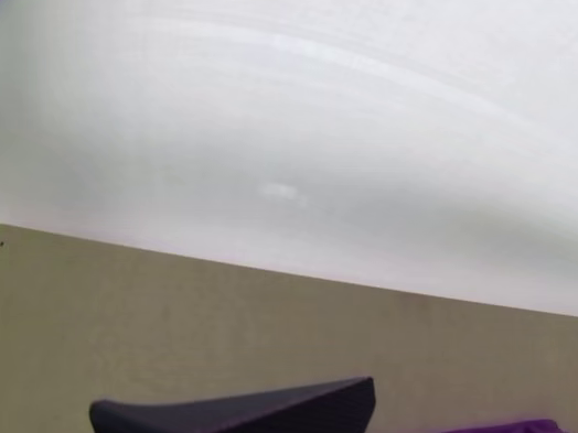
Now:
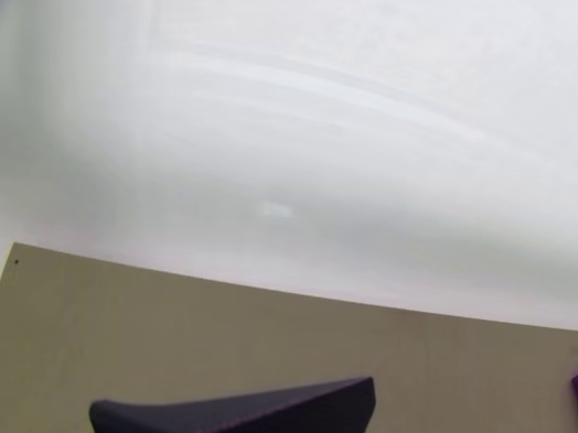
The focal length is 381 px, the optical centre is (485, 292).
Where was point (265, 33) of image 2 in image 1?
out of view
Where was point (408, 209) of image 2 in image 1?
[415, 187]
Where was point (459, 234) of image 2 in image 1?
[468, 215]
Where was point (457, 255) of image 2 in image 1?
[464, 236]
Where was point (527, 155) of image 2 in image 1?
[545, 134]
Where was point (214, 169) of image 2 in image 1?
[208, 142]
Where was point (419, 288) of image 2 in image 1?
[424, 270]
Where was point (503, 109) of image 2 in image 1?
[522, 83]
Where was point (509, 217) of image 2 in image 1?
[521, 199]
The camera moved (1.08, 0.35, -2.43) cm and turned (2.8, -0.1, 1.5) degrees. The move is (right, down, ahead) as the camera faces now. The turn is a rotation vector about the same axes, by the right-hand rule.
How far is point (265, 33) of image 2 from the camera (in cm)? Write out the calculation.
Same point in image 1: out of view, so can't triangulate
Estimated depth: about 19.4 cm
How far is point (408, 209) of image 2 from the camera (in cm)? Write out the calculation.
Same point in image 1: (415, 187)
Lens distortion: small
With the camera's turn undone = (415, 187) rotated by (-2.8, 0.1, -1.5) degrees = (414, 209)
Parallax in x = 414 - 408 = 6 px, too small to triangulate
Estimated depth: about 41.2 cm
